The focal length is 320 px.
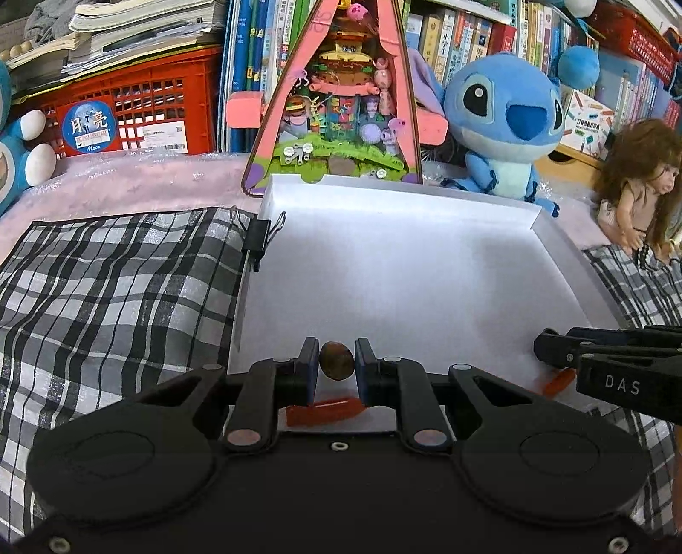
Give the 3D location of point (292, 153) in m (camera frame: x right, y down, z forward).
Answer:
(-0.044, -0.108, 0.282)

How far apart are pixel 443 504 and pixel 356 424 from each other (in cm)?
12.2

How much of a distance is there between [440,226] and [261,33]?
0.940 feet

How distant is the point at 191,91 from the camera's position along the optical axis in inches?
11.49

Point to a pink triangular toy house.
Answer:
(336, 106)

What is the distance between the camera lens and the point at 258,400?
0.240 ft

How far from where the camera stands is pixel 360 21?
0.204 metres

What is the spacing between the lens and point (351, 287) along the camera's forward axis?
22.3cm

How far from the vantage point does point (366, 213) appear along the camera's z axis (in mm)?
285

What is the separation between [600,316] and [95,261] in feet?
1.443

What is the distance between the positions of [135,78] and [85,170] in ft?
0.430

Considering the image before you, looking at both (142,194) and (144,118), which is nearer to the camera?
(142,194)

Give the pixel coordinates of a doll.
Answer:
(639, 192)

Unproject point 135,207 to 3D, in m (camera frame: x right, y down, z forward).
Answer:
(-0.198, -0.060, 0.260)

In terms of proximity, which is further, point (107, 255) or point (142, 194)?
point (142, 194)

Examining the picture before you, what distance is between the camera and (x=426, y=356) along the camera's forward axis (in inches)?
7.53

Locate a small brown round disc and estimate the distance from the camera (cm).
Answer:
(336, 362), 14.3 cm

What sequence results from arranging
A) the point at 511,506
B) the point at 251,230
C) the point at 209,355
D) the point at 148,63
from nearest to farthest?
the point at 511,506
the point at 209,355
the point at 251,230
the point at 148,63

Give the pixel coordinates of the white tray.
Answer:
(400, 188)

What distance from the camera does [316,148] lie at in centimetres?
28.6

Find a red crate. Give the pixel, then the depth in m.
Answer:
(140, 102), 0.294 m

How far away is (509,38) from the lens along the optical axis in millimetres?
279

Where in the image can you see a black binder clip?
(258,238)
